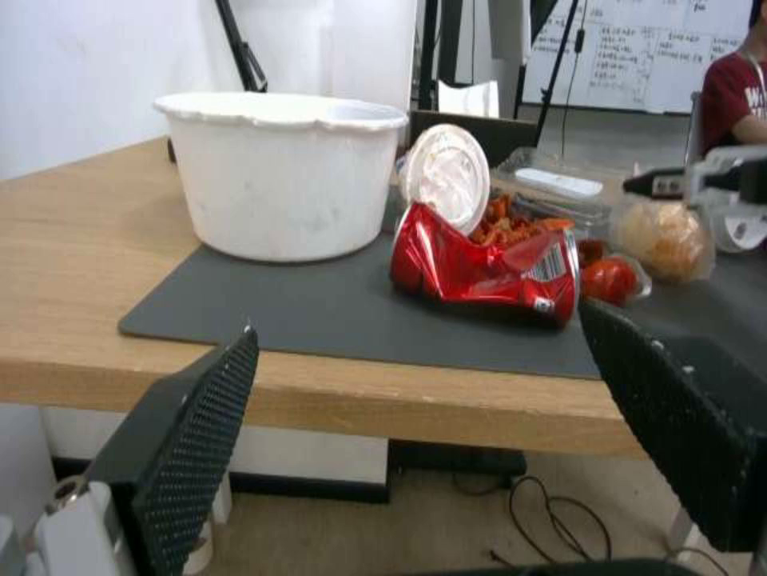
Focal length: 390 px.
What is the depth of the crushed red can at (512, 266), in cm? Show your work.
Real span ≈ 13.3 cm
Edge pixels: (394, 243), (579, 280)
Span in pixels = √((579 - 394)² + (280 - 243)²) = 189 px
Depth = focal length × real span / span in pixels = 390 × 13.3 / 189 = 27.4 cm
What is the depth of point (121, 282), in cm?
29.5
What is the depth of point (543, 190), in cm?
55.4
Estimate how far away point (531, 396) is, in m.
0.233
